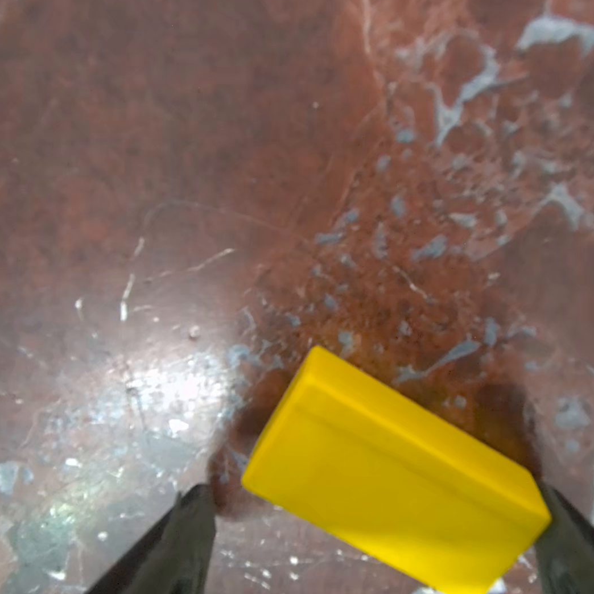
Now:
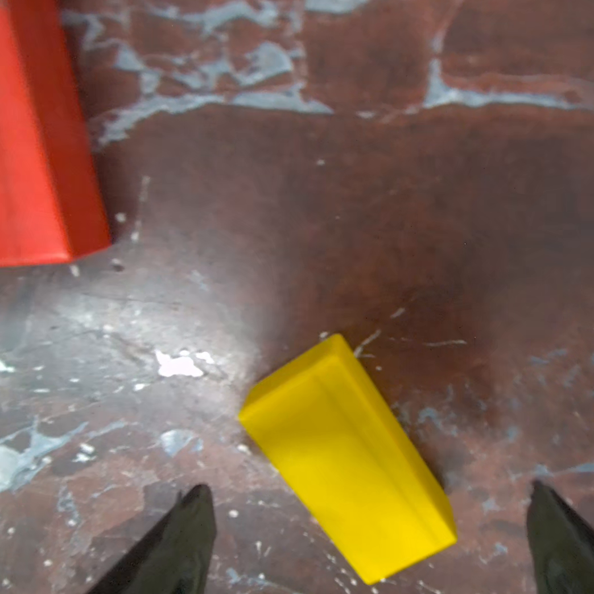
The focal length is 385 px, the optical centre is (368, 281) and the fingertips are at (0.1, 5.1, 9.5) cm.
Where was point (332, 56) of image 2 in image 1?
out of view
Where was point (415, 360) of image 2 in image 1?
[190, 295]
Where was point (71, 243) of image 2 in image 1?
out of view
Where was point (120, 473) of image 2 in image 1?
out of view
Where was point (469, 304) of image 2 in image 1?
[213, 201]
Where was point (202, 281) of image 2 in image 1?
out of view
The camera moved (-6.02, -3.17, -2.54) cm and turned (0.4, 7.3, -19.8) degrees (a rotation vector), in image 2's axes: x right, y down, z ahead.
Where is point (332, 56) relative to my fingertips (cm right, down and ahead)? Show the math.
Same point in image 1: out of view, so can't triangulate
Depth by eye ≈ 8.4 cm
Right of the camera ≈ -0.8 cm
Down from the camera ≈ -4.6 cm
Offset = (right, down, depth) - fingertips = (-0.8, -4.6, 8.4) - (0.1, 5.1, 9.5) = (-0.9, -9.7, -1.1) cm
Between the fingers? no
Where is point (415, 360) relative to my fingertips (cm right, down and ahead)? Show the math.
Same point in image 1: (190, 295)
Lens distortion: small
Without the rotation = (190, 295) rotated by (-0.4, -7.3, 19.8) degrees = (133, 224)
Parallax in x = 133 - 415 = -282 px
Pixels from centre = 133 - 368 = -235 px
Depth = (focal length * move right - pixels from centre * move ahead) / parallax = (385 * (-6.02) - (-235) * (-2.54)) / (-282) = (-2317.7 - 596.9) / (-282) = -2914.6 / (-282) = 10.3 cm
Right of the camera = (x - centre x) * depth / focal length = (415 - 368) * 10.3 / 385 = 1.3 cm
Down from the camera = (y - centre y) * depth / focal length = (360 - 281) * 10.3 / 385 = 2.1 cm
Offset = (right, down, depth) - fingertips = (1.3, 2.1, 10.3) - (0.1, 5.1, 9.5) = (1.2, -3.0, 0.8) cm
Between the fingers? no
